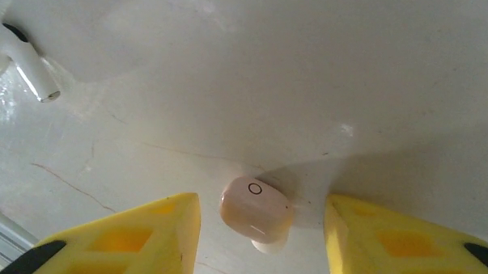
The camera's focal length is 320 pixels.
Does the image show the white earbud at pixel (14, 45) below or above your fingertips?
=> Above
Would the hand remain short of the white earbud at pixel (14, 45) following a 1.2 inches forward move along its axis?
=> No
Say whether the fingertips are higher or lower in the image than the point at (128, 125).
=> Lower
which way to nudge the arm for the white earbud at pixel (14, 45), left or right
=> Left
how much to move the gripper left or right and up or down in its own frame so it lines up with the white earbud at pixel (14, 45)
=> Left: 2.8 inches and up: 1.7 inches
